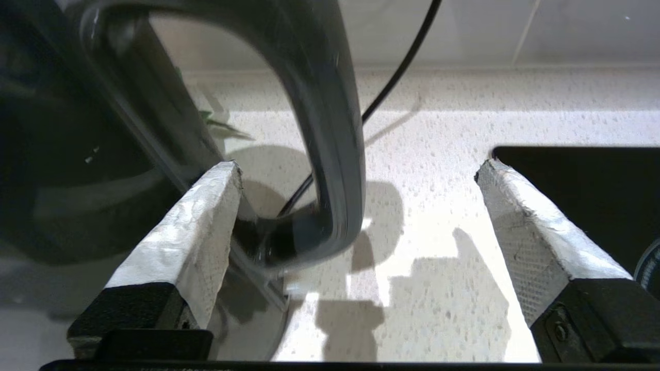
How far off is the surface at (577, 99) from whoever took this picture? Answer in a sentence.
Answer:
The camera sees the surface at (577, 99) at a depth of 316 mm.
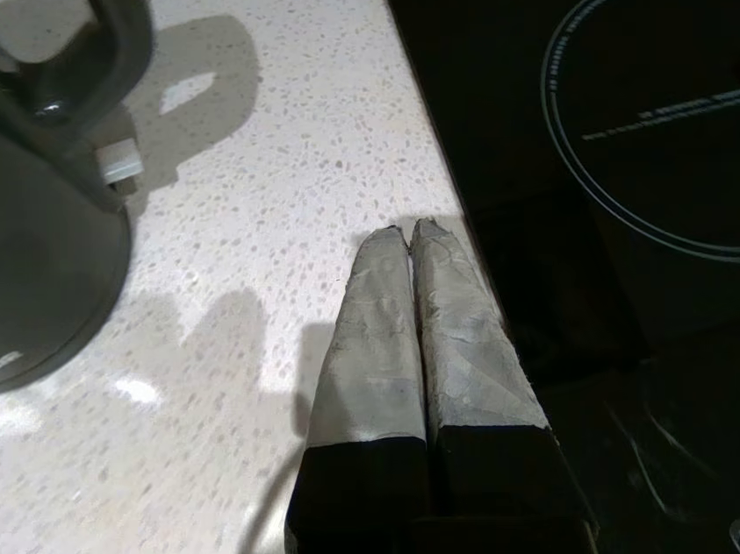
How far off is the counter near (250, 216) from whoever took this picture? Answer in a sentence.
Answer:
The camera sees the counter near (250, 216) at a depth of 289 mm.
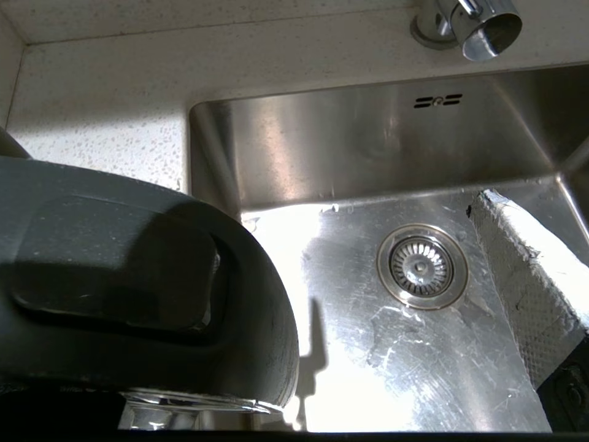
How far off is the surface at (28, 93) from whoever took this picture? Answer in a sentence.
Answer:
The camera sees the surface at (28, 93) at a depth of 361 mm.
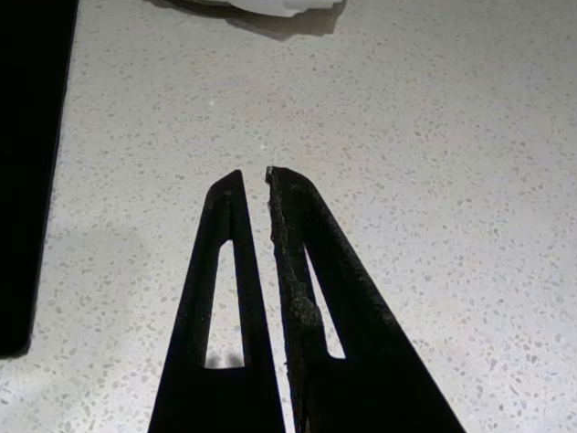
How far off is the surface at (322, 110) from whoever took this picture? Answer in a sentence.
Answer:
The camera sees the surface at (322, 110) at a depth of 396 mm.
